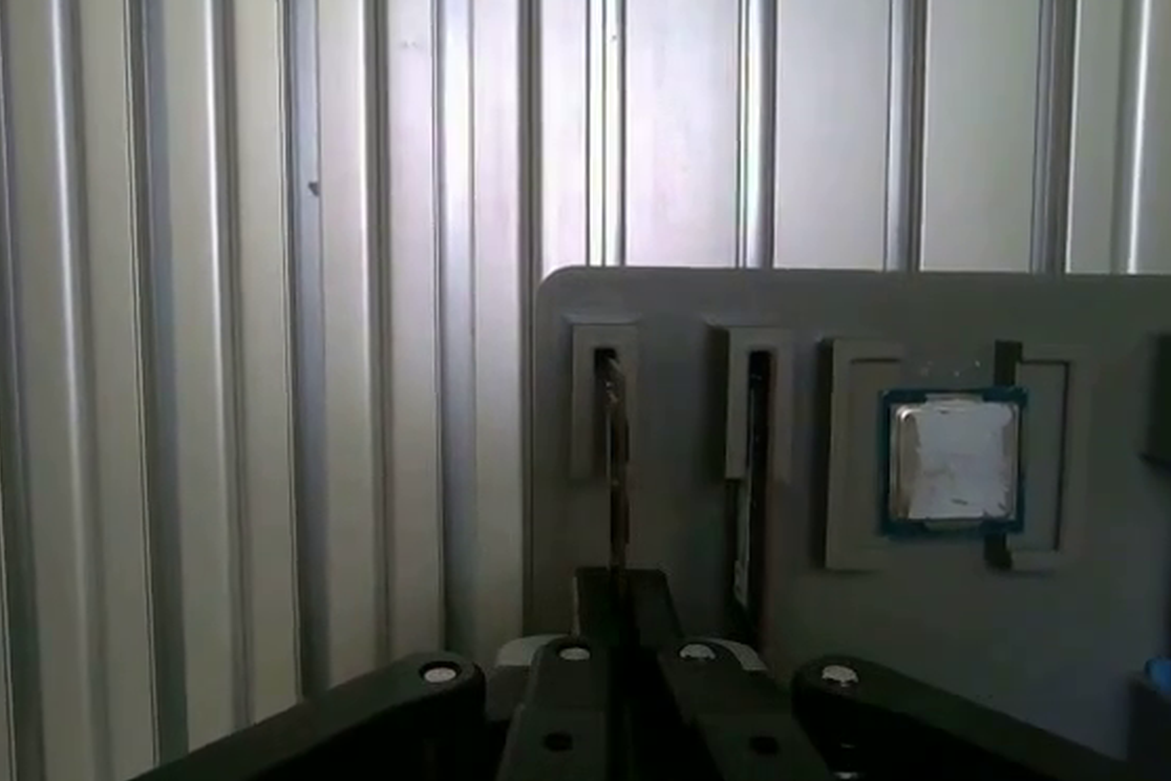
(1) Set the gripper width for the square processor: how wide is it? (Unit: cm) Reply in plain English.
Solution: 3.4 cm or so.
